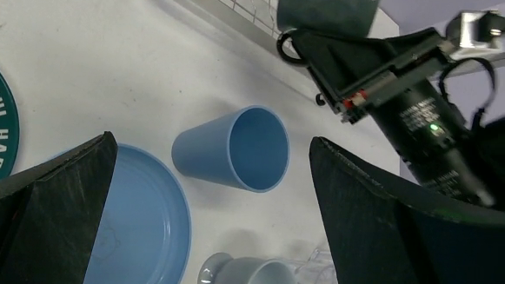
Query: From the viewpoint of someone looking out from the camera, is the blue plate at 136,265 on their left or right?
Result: left
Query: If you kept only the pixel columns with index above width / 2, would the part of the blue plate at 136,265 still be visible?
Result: no
